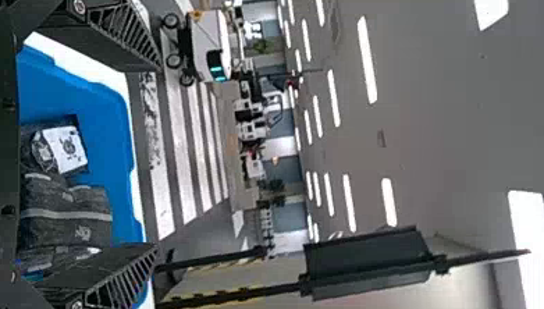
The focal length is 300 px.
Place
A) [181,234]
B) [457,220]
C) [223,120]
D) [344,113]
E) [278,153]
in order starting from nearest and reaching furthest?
[457,220] < [181,234] < [344,113] < [223,120] < [278,153]

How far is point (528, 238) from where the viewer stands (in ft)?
6.563

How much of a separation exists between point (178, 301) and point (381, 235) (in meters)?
1.230

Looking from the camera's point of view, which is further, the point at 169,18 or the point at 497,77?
the point at 169,18

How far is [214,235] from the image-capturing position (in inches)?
185.89

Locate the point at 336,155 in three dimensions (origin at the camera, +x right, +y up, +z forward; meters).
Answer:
(1.592, -0.020, 7.505)

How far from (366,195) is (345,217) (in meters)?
1.908

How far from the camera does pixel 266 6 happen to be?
13307 mm

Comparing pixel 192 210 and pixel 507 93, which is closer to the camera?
pixel 507 93

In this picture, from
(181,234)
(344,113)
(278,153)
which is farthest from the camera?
(278,153)

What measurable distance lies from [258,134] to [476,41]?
27.519ft

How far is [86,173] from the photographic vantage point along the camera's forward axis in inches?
17.53

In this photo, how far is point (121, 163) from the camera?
0.464m

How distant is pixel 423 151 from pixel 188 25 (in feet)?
9.997

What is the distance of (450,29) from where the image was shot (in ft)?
8.385

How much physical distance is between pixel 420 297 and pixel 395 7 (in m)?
3.084

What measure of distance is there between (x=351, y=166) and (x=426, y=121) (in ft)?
10.562

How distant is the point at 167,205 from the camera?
2.883 meters

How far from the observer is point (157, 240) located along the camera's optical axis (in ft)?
8.358

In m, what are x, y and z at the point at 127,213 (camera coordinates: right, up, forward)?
(-0.224, -0.092, 0.464)

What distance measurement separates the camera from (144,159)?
250.1cm

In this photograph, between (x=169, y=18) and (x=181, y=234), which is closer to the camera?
(x=181, y=234)

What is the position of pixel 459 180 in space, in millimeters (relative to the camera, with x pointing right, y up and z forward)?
(1696, -234, 2700)
